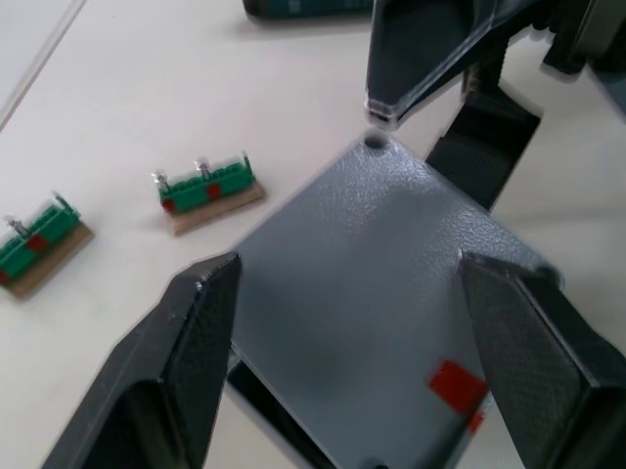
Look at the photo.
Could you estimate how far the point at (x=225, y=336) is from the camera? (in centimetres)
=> 7.9 cm
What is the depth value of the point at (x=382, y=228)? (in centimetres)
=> 10.8 cm
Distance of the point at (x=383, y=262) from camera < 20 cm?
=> Yes
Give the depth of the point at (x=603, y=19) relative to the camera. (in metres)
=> 0.092 m
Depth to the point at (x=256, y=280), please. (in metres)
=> 0.103 m
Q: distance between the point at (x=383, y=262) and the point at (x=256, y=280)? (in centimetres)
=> 3.4 cm
